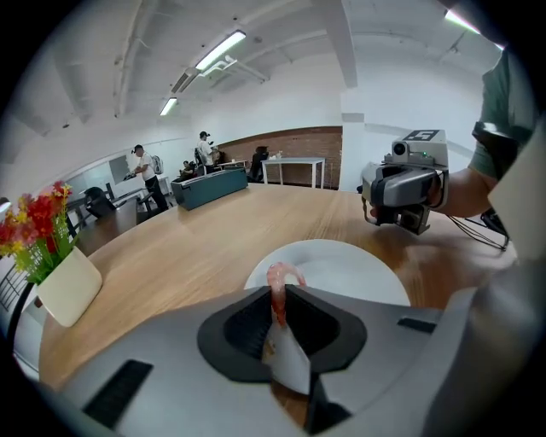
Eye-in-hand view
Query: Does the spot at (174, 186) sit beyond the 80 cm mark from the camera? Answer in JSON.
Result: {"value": false}
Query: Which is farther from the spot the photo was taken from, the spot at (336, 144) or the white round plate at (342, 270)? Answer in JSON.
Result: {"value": "spot at (336, 144)"}
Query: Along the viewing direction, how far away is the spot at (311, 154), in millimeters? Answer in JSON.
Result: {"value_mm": 2737}
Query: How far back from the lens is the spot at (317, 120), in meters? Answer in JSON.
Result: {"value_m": 2.222}
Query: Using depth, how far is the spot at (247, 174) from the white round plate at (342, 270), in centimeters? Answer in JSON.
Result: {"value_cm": 298.4}
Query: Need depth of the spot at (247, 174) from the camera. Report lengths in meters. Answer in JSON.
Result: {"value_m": 2.816}
